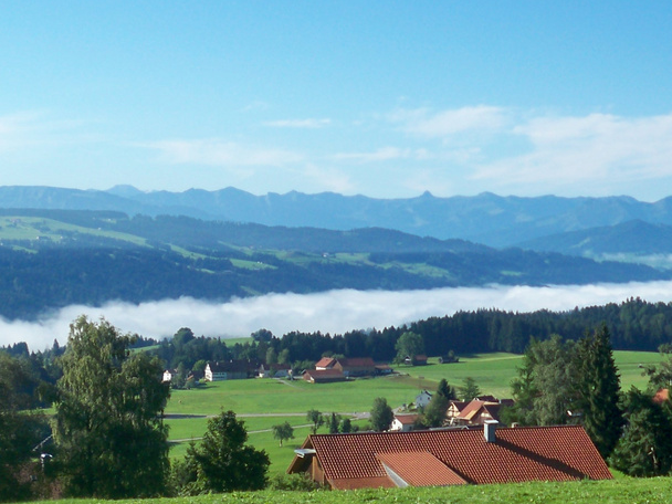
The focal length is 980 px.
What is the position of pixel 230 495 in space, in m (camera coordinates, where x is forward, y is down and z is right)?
(39.34, 9.85, -4.16)

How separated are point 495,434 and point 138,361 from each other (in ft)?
74.6

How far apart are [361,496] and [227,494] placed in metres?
6.52

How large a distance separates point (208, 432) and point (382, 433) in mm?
10468

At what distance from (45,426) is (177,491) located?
9503mm

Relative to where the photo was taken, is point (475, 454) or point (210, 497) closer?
point (210, 497)

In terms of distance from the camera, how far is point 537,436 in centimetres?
5911

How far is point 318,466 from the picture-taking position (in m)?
55.0

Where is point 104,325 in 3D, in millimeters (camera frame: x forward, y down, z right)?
(64095, 4881, -14792)

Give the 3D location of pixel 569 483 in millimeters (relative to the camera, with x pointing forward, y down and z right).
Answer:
(38344, 9350, 9389)

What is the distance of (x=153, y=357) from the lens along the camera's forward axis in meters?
65.8

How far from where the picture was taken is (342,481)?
2107 inches

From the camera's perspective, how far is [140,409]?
6179cm

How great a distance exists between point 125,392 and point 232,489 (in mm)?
9793

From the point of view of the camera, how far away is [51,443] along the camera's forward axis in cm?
7222

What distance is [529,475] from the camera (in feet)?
178

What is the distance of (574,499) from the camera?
3357cm

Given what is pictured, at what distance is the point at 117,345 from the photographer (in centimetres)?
6404

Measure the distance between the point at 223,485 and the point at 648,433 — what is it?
33827 millimetres
